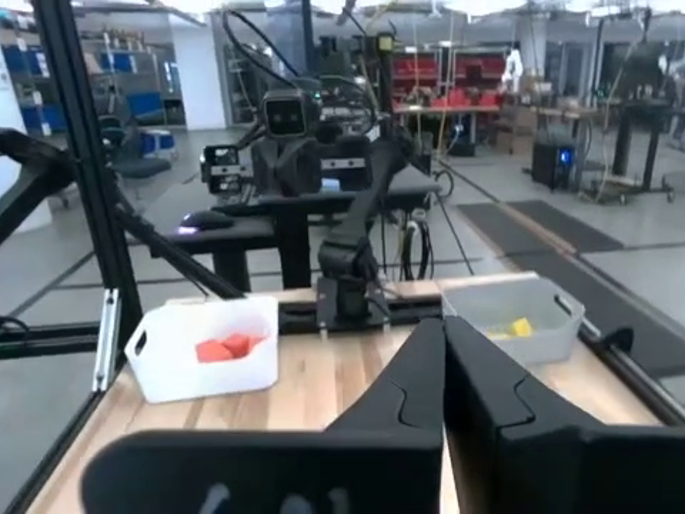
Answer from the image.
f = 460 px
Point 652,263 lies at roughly 294.3 cm from the camera.
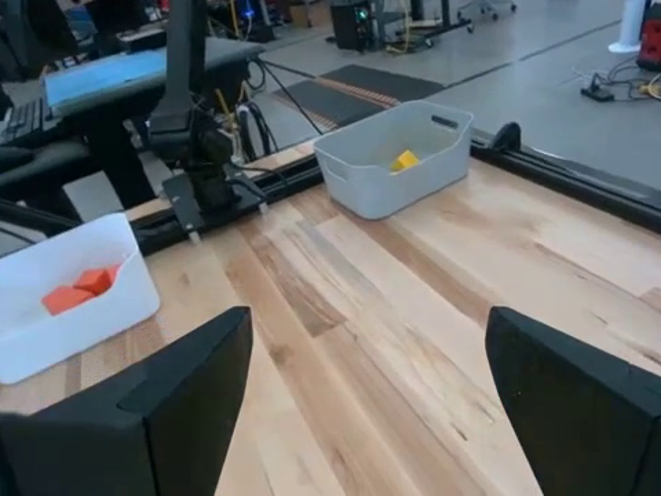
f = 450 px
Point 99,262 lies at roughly 57.1 cm from the camera.
